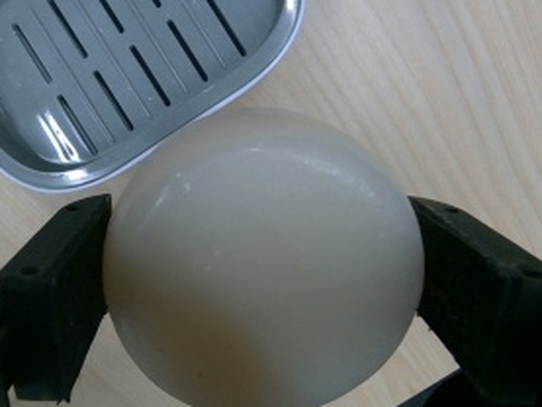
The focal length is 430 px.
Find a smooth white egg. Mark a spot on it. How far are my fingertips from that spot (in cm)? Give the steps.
Where the fingertips would meet: pixel (252, 220), depth ≈ 11.2 cm
Smooth white egg: pixel (263, 251), depth ≈ 7.7 cm
Forward = object depth - fingertip depth = 7.7 - 11.2 = -3.5 cm
Right of the fingertips ≈ -0.1 cm
Down from the fingertips ≈ 0.4 cm
Distance = sqrt(forward^2 + right^2 + down^2) = sqrt((-3.5)^2 + (-0.1)^2 + 0.4^2) = 3.5 cm
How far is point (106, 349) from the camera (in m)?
0.248
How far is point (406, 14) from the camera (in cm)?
20.1
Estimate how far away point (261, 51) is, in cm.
19.0
